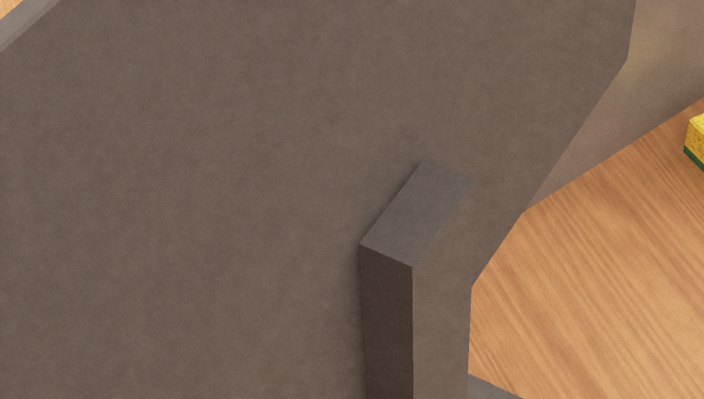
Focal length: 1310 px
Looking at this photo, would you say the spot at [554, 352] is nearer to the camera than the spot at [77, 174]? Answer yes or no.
No.
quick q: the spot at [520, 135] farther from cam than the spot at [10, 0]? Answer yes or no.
No.
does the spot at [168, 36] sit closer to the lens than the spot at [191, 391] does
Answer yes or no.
Yes.
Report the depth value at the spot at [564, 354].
32.9 inches.
